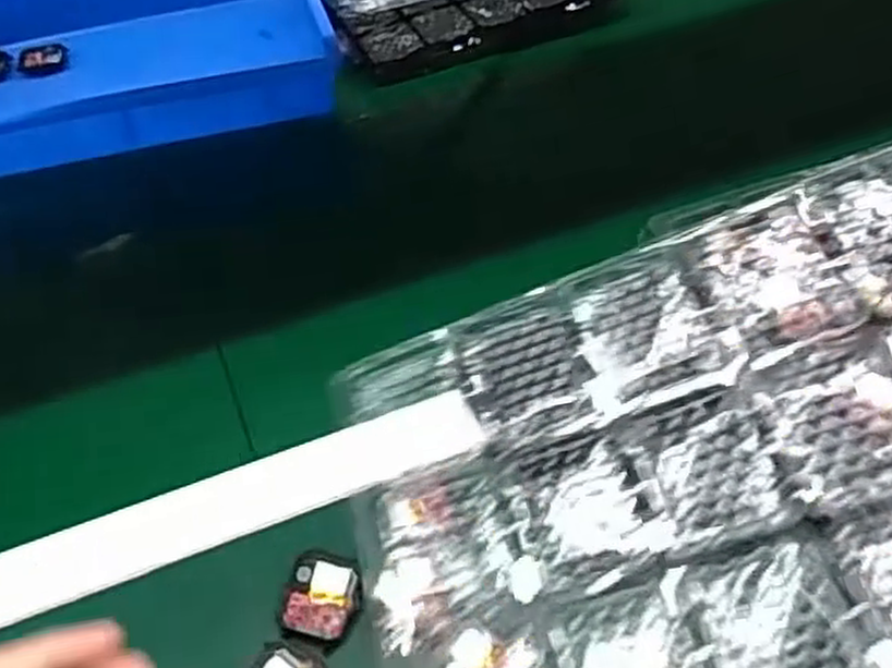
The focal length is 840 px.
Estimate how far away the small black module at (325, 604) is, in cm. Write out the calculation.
Edge pixels: (333, 555), (307, 640)
Physical size ≈ 4.6 cm
Size in the image = sqrt((333 - 307)^2 + (640 - 555)^2) = 89 px
Depth = focal length * physical size / size in the image = 840 * 4.6 / 89 = 43.4 cm
